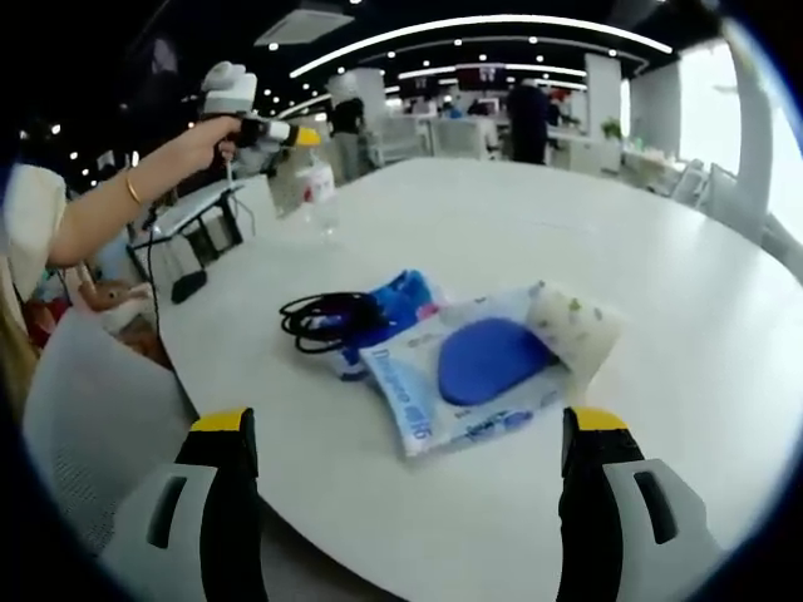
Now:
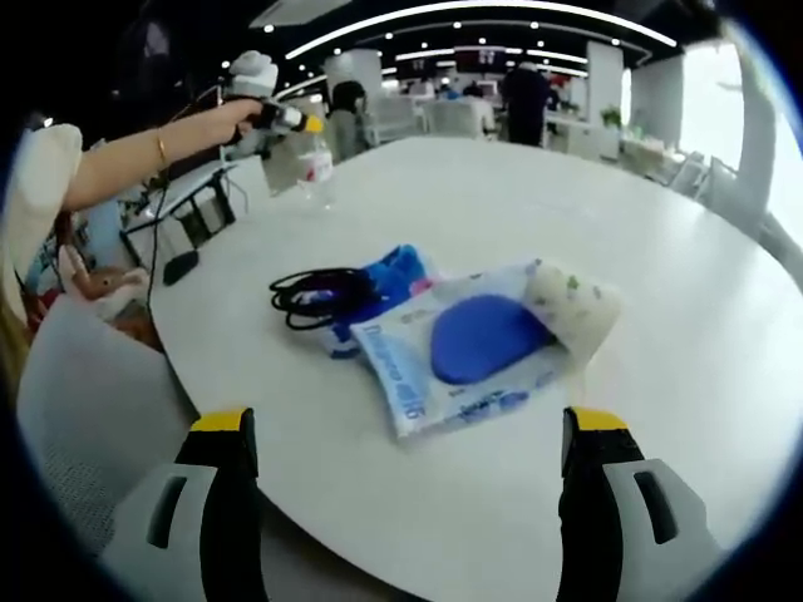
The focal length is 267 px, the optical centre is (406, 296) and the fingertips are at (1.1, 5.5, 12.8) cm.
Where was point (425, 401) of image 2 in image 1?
[432, 423]
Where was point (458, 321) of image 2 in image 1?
[464, 344]
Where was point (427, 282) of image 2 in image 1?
[433, 307]
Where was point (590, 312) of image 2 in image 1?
[590, 334]
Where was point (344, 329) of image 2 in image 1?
[353, 353]
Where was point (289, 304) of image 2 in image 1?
[298, 327]
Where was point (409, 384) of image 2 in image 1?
[417, 406]
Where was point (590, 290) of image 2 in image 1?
[591, 312]
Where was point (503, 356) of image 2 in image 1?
[508, 378]
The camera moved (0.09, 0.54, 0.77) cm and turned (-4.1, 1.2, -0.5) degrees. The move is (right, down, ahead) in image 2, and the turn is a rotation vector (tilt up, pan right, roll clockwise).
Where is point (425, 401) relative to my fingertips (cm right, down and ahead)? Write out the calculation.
Same point in image 1: (432, 423)
Lens distortion: small
With the camera's turn undone = (432, 423) rotated by (4.1, -1.2, 0.5) degrees = (425, 400)
Parallax in y = 400 - 401 = -1 px, too small to triangulate
Estimated depth ~ 17.9 cm
Right of the camera ~ 1.4 cm
Down from the camera ~ 7.5 cm
From the fingertips = (right, down, depth) - fingertips = (1.4, 7.5, 17.9) - (1.1, 5.5, 12.8) = (0.3, 2.0, 5.1) cm
Is that point where the fingertips would close? no
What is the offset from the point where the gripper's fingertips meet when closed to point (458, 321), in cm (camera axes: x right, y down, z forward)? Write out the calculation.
Same point in image 1: (464, 344)
Lens distortion: small
With the camera's turn undone = (464, 344) rotated by (4.1, -1.2, 0.5) degrees = (457, 325)
Parallax in y = 325 - 321 = 4 px, too small to triangulate
Estimated depth ~ 22.7 cm
Right of the camera = (x - centre x) * depth / focal length = (458 - 406) * 22.7 / 267 = 4.4 cm
Down from the camera = (y - centre y) * depth / focal length = (321 - 296) * 22.7 / 267 = 2.1 cm
From the fingertips = (right, down, depth) - fingertips = (4.4, 2.1, 22.7) - (1.1, 5.5, 12.8) = (3.3, -3.4, 9.9) cm
Is that point where the fingertips would close? no
